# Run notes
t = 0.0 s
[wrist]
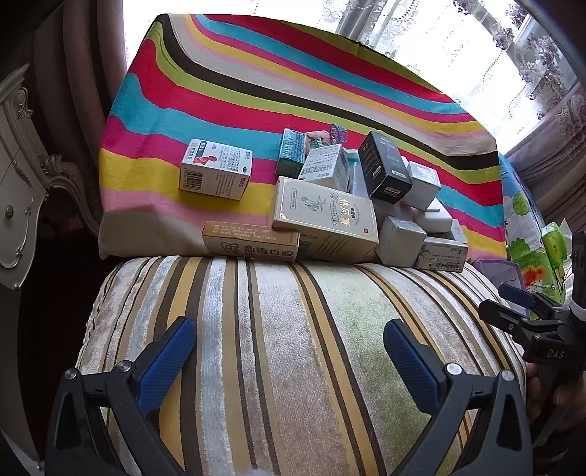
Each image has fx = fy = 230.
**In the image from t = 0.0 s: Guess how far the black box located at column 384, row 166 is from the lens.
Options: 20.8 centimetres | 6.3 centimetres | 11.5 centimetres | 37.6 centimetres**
20.8 centimetres

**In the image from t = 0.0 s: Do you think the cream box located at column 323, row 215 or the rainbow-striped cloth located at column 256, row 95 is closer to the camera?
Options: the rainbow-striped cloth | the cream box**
the cream box

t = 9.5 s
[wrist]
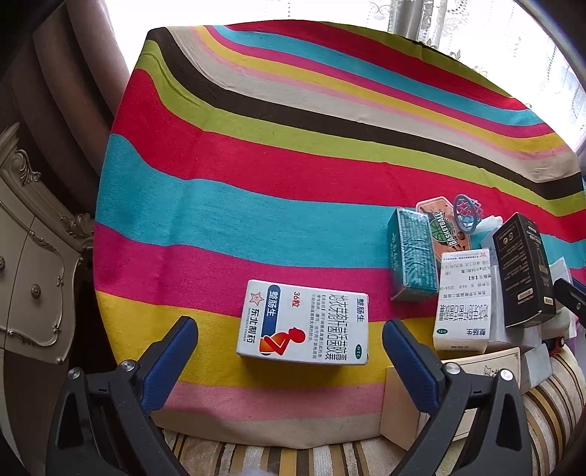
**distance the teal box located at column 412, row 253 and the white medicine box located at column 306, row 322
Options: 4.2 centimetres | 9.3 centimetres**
9.3 centimetres

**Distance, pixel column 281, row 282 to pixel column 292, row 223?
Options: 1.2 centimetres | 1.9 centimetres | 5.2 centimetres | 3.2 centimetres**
5.2 centimetres

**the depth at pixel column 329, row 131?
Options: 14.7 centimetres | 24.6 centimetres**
24.6 centimetres

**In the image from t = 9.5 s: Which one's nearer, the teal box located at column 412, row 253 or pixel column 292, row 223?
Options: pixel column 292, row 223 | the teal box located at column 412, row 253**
the teal box located at column 412, row 253

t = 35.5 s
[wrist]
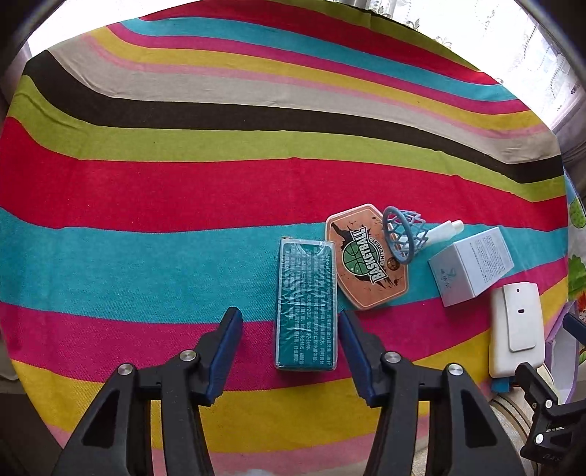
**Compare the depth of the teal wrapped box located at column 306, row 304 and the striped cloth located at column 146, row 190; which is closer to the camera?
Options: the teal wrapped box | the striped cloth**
the teal wrapped box

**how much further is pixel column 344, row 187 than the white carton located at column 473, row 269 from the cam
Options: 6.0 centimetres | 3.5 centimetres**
6.0 centimetres

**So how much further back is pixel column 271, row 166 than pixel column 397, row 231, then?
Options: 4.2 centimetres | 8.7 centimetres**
4.2 centimetres

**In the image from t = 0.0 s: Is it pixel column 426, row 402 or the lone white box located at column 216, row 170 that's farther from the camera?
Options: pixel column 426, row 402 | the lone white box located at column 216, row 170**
the lone white box located at column 216, row 170

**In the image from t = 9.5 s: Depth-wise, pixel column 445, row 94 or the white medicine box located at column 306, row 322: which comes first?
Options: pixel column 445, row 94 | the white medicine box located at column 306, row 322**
the white medicine box located at column 306, row 322

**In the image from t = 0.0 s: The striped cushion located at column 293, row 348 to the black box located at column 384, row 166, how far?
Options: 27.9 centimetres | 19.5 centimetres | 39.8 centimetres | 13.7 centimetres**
19.5 centimetres

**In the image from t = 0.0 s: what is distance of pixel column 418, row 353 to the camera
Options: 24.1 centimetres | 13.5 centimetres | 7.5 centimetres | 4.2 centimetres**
7.5 centimetres

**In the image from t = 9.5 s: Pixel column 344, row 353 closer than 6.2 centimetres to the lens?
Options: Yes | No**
No

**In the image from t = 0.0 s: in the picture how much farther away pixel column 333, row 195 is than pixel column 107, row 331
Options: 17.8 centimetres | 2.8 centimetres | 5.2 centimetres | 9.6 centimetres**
9.6 centimetres

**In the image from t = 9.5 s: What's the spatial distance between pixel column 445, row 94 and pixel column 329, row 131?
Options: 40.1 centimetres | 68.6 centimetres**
40.1 centimetres

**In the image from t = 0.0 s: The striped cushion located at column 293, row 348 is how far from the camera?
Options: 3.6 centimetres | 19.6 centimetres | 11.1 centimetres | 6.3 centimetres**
11.1 centimetres

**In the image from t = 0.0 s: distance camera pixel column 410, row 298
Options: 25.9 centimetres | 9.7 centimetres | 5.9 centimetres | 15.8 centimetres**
15.8 centimetres

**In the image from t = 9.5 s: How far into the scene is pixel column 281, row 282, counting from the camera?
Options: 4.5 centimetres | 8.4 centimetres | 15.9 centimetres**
15.9 centimetres

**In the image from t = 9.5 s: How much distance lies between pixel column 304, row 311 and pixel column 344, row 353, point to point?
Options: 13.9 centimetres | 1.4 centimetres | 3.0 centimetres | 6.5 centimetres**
3.0 centimetres

